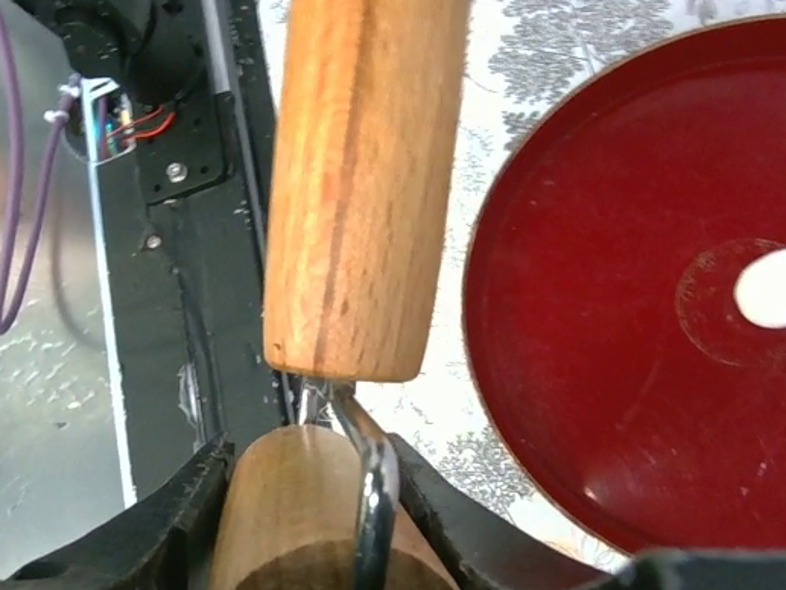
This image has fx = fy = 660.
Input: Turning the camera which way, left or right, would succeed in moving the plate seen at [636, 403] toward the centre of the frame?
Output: Right.
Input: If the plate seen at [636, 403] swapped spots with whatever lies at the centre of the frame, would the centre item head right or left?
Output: Right.
